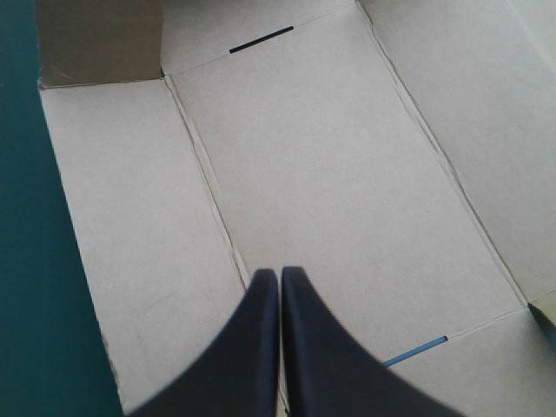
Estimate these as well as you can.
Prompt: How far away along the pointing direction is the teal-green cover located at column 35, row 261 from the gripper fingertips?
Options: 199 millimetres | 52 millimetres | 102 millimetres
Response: 199 millimetres

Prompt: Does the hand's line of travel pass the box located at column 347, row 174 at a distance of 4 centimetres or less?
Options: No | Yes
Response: No

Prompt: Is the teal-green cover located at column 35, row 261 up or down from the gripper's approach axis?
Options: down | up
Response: down

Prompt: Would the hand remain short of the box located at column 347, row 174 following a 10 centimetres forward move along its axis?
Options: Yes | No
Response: Yes

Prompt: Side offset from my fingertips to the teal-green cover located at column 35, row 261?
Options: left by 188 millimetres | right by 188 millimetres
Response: left by 188 millimetres

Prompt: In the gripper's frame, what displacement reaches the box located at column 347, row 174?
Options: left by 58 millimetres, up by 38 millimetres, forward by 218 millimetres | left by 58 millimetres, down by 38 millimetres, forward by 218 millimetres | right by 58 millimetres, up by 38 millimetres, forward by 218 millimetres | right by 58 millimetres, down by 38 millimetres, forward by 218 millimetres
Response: right by 58 millimetres, down by 38 millimetres, forward by 218 millimetres

